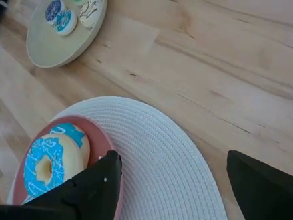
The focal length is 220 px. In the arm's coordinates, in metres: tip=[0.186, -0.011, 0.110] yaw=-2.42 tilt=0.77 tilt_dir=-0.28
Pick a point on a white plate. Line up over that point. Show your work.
White plate: pixel (61, 45)
Spot straight below the gripper: (222, 170)
Gap right in the image ~ -0.270 m
Gap up in the image ~ 0.229 m
Image right, in the arm's axes = (cos(yaw), sin(yaw)) = (cos(-2.42), sin(-2.42)) = (-0.751, -0.661)
Image up, in the arm's axes = (-sin(yaw), cos(yaw)) = (0.661, -0.751)
Move = gap right * image right + gap up * image up = -0.270 * (-0.751, -0.661) + 0.229 * (0.661, -0.751) = (0.354, 0.006) m
Target = tip + move = (0.186, -0.011) + (0.354, 0.006) = (0.540, -0.005) m
Length of the move = sqrt(0.354**2 + 0.006**2) = 0.354 m
Lined up to begin with (within 0.02 m)? 0.354 >= 0.02, so no
